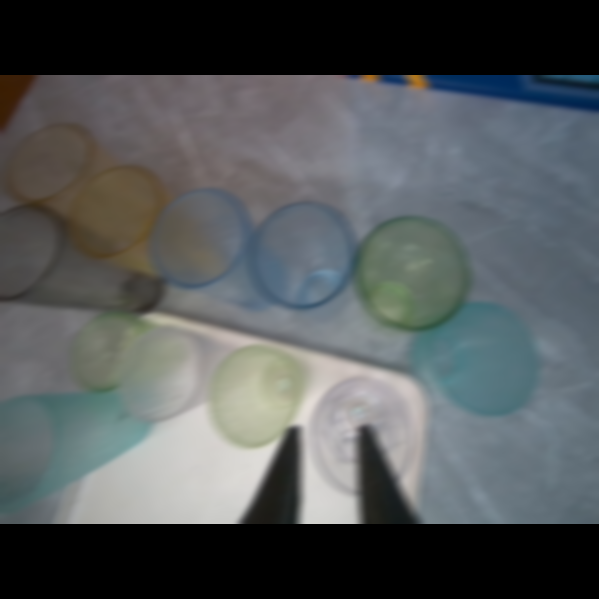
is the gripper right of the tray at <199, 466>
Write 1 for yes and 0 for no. 1
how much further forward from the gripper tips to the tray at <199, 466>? The tray at <199, 466>: 4.7 inches.
